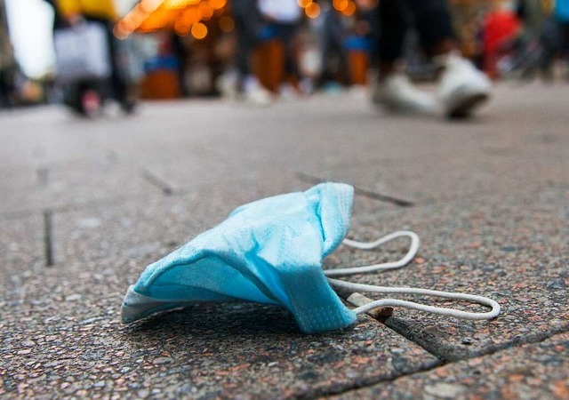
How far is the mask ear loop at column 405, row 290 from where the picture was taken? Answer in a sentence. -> From the viewpoint of this photo, the mask ear loop at column 405, row 290 is 43.7 cm away.
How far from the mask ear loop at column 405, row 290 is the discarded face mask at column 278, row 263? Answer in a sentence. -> The direct distance between the discarded face mask at column 278, row 263 and the mask ear loop at column 405, row 290 works out to 6.6 cm.
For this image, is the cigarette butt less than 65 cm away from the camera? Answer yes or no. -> Yes.
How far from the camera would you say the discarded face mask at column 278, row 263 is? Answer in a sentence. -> The discarded face mask at column 278, row 263 is at a depth of 41.1 cm.
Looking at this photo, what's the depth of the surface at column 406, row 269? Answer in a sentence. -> In this image, the depth of the surface at column 406, row 269 is roughly 47.1 cm.
